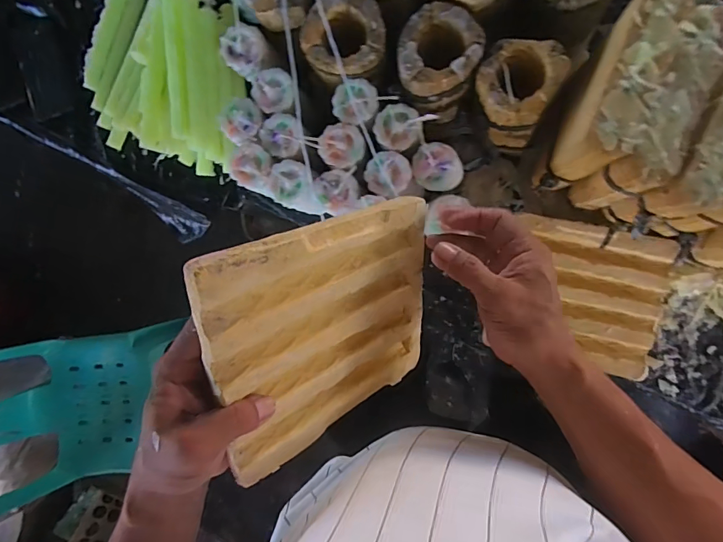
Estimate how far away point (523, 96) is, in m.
0.464
